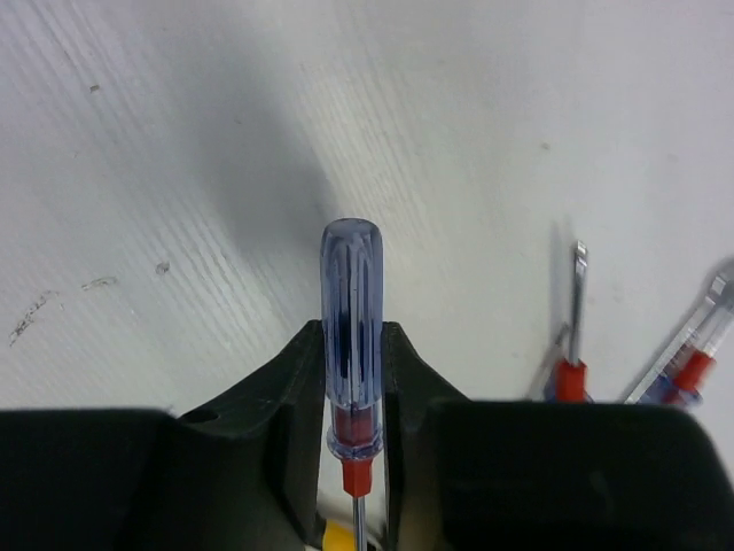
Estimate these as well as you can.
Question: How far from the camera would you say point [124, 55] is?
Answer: Approximately 14.2 cm.

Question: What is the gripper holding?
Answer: The gripper is holding a screwdriver with a clear, bluish handle and a red collar.

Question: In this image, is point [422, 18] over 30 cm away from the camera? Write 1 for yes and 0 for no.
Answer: 0

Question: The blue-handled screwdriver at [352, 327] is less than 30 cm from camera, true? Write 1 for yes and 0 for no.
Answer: 1

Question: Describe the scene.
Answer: A black two-fingered gripper holds a screwdriver with a translucent handle above a pale, scuffed surface. More tools with red parts and metal shafts lie blurred at the right. Part of a yellow and black object shows at the bottom.

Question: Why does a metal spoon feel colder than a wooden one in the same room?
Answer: Metal conducts heat away from your hand faster than wood does.

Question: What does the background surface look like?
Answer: It is a pale, whitish surface with a few small dark marks and scuffs.

